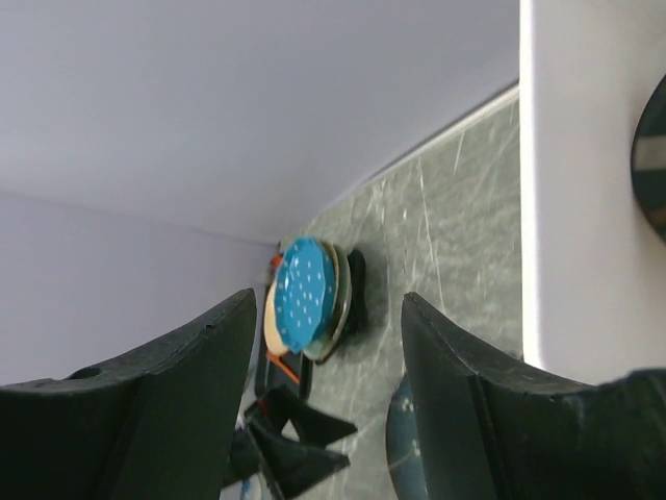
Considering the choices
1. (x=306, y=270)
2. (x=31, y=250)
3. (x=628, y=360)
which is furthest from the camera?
(x=31, y=250)

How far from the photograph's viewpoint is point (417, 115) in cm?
59.4

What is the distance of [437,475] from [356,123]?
1.894 feet

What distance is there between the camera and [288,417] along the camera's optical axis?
0.550 m

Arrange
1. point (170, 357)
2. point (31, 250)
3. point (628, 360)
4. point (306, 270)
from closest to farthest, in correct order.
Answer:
point (170, 357), point (628, 360), point (306, 270), point (31, 250)

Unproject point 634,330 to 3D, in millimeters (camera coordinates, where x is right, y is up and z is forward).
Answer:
(197, -55, 270)

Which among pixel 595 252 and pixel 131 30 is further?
pixel 131 30

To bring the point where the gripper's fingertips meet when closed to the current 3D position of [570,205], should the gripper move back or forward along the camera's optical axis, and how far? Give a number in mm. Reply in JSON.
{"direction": "forward", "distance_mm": 117}

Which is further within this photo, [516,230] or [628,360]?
[516,230]

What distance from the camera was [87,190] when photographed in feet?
2.727

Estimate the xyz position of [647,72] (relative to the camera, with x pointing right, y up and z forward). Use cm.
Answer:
(24.9, 14.2, 32.7)

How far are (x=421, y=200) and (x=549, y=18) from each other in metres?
0.342

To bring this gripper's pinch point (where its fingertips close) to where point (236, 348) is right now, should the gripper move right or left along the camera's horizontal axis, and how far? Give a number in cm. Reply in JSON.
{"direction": "left", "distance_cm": 2.5}

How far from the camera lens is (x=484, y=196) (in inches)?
20.39

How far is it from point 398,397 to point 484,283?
17.7 cm

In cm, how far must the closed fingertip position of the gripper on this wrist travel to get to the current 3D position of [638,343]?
24.1

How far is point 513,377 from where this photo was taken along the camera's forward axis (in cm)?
7.0

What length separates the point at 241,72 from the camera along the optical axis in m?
0.516

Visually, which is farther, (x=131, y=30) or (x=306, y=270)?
(x=306, y=270)

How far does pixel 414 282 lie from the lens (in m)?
0.597

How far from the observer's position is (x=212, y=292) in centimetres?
100.9

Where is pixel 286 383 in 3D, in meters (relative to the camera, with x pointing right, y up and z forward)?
(-0.116, -0.292, 0.878)

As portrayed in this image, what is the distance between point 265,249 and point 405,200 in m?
0.552

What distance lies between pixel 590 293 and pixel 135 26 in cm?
51.3

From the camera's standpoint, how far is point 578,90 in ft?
0.957

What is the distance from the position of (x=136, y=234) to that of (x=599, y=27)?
93.9 cm

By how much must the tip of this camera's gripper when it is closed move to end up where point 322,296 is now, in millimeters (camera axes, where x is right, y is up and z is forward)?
(-24, -58, 501)
